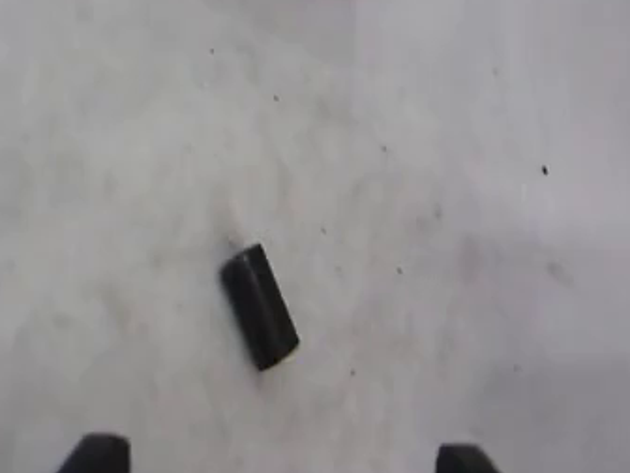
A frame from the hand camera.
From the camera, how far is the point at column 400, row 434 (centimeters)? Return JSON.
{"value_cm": 32.9}

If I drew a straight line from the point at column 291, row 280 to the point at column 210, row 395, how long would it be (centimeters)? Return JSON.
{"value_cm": 5.2}

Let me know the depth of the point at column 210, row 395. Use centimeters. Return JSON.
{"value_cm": 28.4}

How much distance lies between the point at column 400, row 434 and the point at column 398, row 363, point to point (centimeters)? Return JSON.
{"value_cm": 2.5}

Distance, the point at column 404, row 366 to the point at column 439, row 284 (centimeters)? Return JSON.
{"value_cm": 4.1}

